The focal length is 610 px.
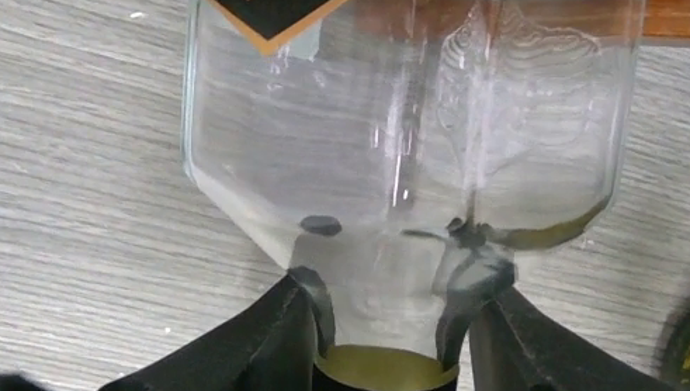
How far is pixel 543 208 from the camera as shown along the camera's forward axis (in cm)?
12.7

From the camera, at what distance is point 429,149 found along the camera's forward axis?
118 mm

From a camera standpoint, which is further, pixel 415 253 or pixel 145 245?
pixel 145 245

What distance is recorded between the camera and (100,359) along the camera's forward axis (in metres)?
0.200

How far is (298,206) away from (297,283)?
1.7cm

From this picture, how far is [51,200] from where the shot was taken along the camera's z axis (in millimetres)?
190

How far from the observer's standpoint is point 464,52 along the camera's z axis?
117 millimetres

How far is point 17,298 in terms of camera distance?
0.195 m

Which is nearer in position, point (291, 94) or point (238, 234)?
point (291, 94)

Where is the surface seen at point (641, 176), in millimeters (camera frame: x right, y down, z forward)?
(98, -6, 192)

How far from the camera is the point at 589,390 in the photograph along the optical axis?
0.069 m

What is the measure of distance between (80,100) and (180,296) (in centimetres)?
6.5

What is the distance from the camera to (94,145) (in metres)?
0.187

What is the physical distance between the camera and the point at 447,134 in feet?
0.388

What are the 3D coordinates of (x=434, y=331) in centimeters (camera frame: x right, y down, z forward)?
(1.7, 2.6, 11.5)

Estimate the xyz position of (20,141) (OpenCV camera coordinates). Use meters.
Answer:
(-0.094, -0.016, 0.186)

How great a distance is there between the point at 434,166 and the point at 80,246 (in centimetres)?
12.4

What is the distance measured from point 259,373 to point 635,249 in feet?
0.523

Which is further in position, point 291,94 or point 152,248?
point 152,248

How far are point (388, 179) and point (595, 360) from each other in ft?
0.168

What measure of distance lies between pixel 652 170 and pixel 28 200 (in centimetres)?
19.6
